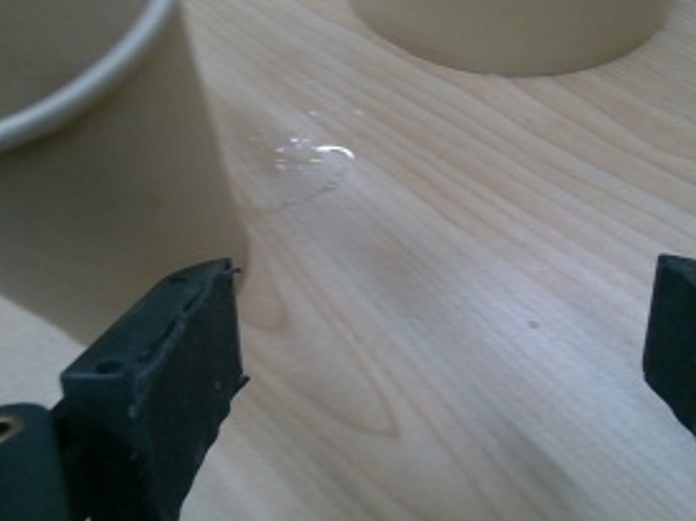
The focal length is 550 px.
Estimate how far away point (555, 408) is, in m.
0.13
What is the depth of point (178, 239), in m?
0.11
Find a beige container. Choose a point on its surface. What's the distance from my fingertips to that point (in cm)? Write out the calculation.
Where the fingertips would meet: at (437, 279), depth ~ 11.2 cm
Beige container: at (494, 8), depth ~ 17.3 cm
Forward = object depth - fingertip depth = 17.3 - 11.2 = 6.1 cm
Right of the fingertips ~ 2.3 cm
Down from the fingertips ~ -8.2 cm
Straight-line distance = sqrt(forward**2 + right**2 + down**2) = sqrt(6.1**2 + 2.3**2 + (-8.2)**2) = 10.5 cm
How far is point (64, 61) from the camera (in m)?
0.12
